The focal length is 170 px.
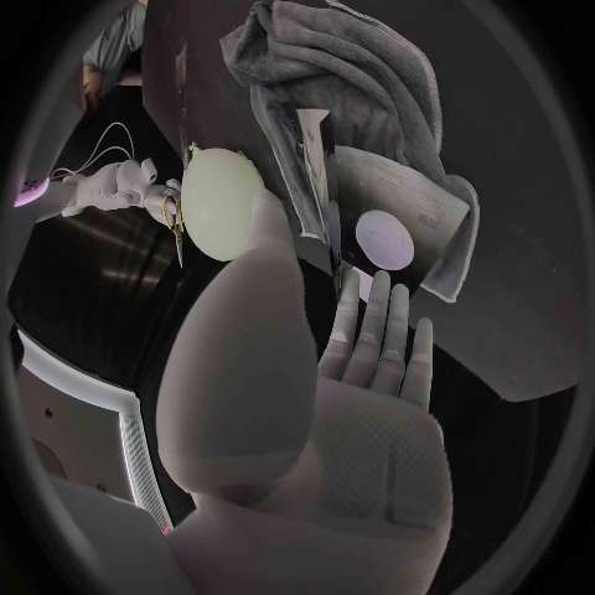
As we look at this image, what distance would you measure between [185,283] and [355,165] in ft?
4.596

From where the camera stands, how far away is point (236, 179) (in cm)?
22.9

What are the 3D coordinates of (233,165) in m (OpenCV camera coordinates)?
(-0.105, -0.170, 0.226)

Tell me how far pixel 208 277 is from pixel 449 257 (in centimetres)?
124.3

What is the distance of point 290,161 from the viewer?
196 mm

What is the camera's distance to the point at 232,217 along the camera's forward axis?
24.0cm

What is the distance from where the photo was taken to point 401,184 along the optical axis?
126 mm

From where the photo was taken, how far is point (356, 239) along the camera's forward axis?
22.7 cm

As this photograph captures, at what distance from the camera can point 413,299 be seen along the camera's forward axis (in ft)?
0.724

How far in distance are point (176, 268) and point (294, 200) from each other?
4.253ft

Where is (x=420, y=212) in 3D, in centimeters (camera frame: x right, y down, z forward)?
(11.6, -6.6, 12.8)

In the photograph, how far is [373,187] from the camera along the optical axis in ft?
0.497

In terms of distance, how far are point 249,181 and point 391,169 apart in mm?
213

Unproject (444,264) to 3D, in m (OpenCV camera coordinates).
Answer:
(0.158, -0.029, 0.141)

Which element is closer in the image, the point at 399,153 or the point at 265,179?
the point at 399,153

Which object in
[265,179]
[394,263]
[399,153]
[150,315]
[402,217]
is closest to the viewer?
[399,153]

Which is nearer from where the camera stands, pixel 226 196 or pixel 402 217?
pixel 402 217

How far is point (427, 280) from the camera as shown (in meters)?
0.177

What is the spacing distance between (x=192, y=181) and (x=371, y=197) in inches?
10.13

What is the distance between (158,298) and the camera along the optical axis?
107.2cm

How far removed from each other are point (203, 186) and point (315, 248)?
242 millimetres

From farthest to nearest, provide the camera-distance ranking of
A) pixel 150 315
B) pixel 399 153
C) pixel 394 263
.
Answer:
1. pixel 150 315
2. pixel 394 263
3. pixel 399 153

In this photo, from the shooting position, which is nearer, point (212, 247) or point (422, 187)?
point (422, 187)
